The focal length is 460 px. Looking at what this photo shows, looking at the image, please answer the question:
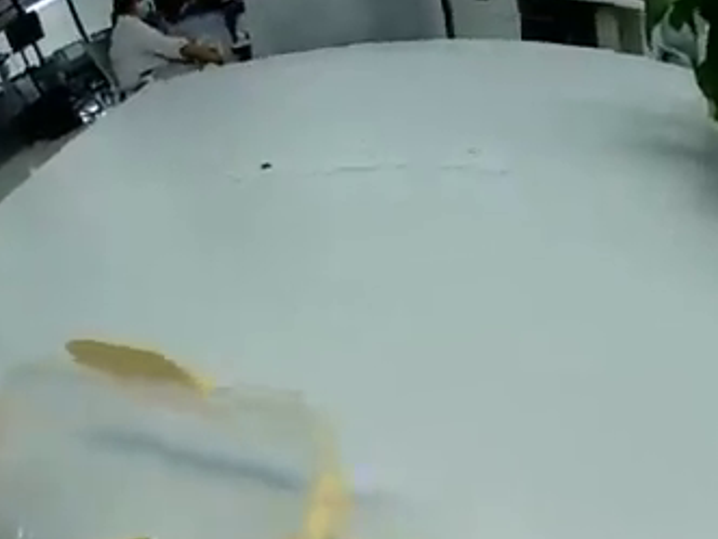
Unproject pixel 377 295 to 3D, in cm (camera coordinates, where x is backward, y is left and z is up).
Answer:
(-28.9, -1.2, -1.6)

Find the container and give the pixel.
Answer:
[137,485]

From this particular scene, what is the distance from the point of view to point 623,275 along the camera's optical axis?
11.14 inches

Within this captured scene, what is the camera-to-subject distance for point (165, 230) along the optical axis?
389 millimetres

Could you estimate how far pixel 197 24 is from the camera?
3.252m

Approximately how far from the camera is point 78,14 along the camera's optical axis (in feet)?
11.740

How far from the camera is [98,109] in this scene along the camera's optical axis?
3.432 m

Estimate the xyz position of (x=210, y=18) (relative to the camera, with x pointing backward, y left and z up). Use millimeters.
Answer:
(-3233, 1074, 2133)

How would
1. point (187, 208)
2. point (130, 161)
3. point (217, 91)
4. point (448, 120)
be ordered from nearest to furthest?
point (187, 208) → point (448, 120) → point (130, 161) → point (217, 91)

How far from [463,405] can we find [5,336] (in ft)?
1.182

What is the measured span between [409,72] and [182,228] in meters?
0.476

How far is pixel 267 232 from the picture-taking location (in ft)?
1.183

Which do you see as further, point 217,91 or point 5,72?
point 5,72

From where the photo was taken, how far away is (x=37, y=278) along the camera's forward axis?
362 millimetres

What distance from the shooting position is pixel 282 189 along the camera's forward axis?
0.416 m

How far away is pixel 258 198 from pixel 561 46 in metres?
0.798

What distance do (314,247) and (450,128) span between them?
24.8 centimetres

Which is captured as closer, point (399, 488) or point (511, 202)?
point (399, 488)

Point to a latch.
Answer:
(130,362)
